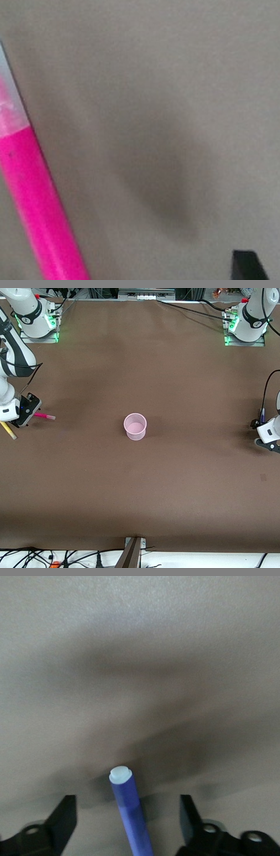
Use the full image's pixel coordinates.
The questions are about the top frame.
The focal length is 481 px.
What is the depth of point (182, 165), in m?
0.174
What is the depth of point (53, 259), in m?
0.169
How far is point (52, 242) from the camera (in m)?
0.169
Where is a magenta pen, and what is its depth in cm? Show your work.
Pixel: (37, 208)
Opposite edges: (20, 216), (59, 202)
Apparent size = sqrt((59 - 20)^2 + (216 - 202)^2) = 41 px
Real size: about 1.4 cm
Depth = focal length * real size / apparent size = 481 * 1.4 / 41 = 16.4 cm
